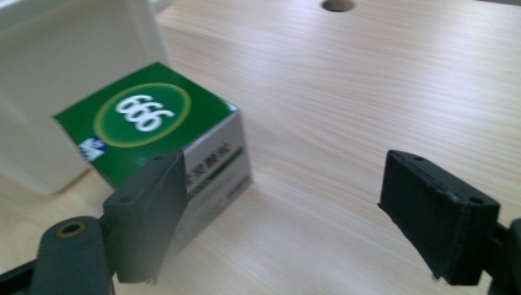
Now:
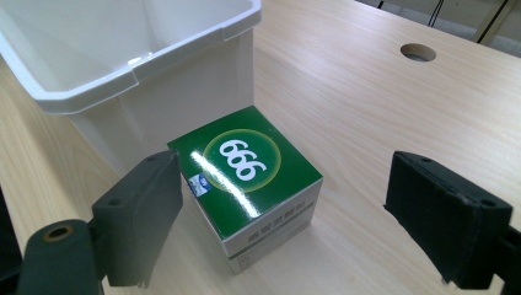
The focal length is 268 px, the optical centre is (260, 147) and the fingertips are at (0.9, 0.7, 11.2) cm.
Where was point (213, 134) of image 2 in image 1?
[108, 96]
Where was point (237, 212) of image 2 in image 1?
[139, 164]
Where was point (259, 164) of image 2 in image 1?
[165, 112]
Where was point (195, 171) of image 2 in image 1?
[88, 135]
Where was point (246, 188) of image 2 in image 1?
[149, 139]
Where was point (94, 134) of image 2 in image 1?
out of view
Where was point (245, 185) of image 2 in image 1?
[148, 136]
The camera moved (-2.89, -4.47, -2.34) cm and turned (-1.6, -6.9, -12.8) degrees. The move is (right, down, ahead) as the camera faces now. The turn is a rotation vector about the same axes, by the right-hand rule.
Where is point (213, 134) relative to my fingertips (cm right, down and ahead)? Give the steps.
Same point in image 1: (108, 96)
Lens distortion: small
Without the rotation = (108, 96) rotated by (1.6, 6.9, 12.8) degrees = (162, 64)
Disparity in y = 64 − 134 = -70 px
Pixels from centre = 64 − 147 = -83 px
Depth = (focal length × move down − pixels from centre × move ahead) / disparity = (268 × (-4.47) − (-83) × (-2.34)) / (-70) = (-1197.96 − 194.22) / (-70) = -1392.18 / (-70) = 19.9 cm
Right of the camera = (x − centre x) × depth / focal length = (213 − 260) × 19.9 / 268 = -3.5 cm
Down from the camera = (y − centre y) × depth / focal length = (134 − 147) × 19.9 / 268 = -1.0 cm
From the fingertips = (right, down, depth) − fingertips = (-3.5, -1.0, 19.9) − (0.9, 0.7, 11.2) = (-4.4, -1.7, 8.7) cm
Between the fingers? no
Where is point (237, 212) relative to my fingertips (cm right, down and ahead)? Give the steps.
Same point in image 1: (139, 164)
Lens distortion: small
Without the rotation = (139, 164) rotated by (1.6, 6.9, 12.8) degrees = (176, 133)
Disparity in y = 133 − 212 = -79 px
Pixels from centre = 133 − 147 = -14 px
Depth = (focal length × move down − pixels from centre × move ahead) / disparity = (268 × (-4.47) − (-14) × (-2.34)) / (-79) = (-1197.96 − 32.76) / (-79) = -1230.72 / (-79) = 15.6 cm
Right of the camera = (x − centre x) × depth / focal length = (237 − 260) × 15.6 / 268 = -1.3 cm
Down from the camera = (y − centre y) × depth / focal length = (212 − 147) × 15.6 / 268 = 3.8 cm
From the fingertips = (right, down, depth) − fingertips = (-1.3, 3.8, 15.6) − (0.9, 0.7, 11.2) = (-2.2, 3.1, 4.4) cm
Between the fingers? no
